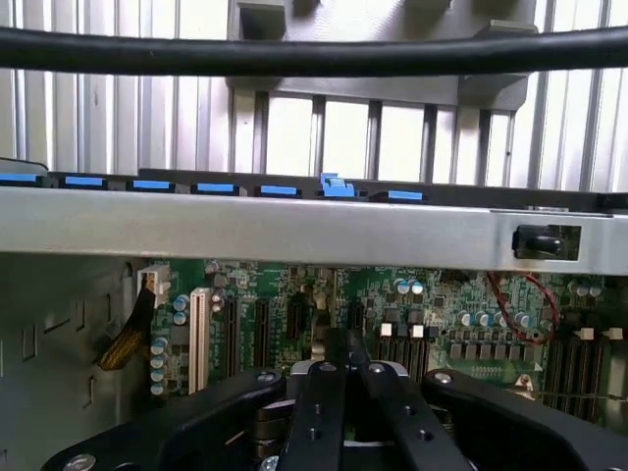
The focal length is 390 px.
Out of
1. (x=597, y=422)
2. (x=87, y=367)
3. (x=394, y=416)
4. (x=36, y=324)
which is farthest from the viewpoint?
(x=597, y=422)

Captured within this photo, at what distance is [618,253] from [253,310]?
201 mm

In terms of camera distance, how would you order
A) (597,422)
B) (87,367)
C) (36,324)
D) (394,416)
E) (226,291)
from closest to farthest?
1. (394,416)
2. (36,324)
3. (87,367)
4. (226,291)
5. (597,422)

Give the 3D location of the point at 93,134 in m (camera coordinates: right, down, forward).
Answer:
(-0.150, -0.072, 0.261)

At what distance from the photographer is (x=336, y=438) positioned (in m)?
0.077

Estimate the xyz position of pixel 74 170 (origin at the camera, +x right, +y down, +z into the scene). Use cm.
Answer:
(-16.4, -4.8, 26.2)

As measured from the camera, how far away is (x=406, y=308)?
0.858ft

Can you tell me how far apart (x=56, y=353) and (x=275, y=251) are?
0.132 m

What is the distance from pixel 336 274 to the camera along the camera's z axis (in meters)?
0.258

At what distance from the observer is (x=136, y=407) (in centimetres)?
25.6

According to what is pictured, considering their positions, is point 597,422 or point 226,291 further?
point 597,422

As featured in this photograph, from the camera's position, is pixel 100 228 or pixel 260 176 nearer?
pixel 100 228

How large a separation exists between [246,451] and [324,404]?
2.7 cm

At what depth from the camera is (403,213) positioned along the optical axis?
103 millimetres

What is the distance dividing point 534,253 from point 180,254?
0.316ft

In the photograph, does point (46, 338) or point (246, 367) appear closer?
point (46, 338)

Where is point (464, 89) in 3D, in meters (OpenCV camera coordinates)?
(0.103, -0.102, 0.260)

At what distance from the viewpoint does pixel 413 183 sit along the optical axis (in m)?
0.263

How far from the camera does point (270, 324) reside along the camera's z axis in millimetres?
258

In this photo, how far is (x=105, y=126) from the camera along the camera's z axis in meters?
0.261

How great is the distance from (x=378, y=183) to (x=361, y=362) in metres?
0.156

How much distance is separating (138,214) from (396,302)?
19.8 centimetres

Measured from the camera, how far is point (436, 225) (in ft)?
0.340
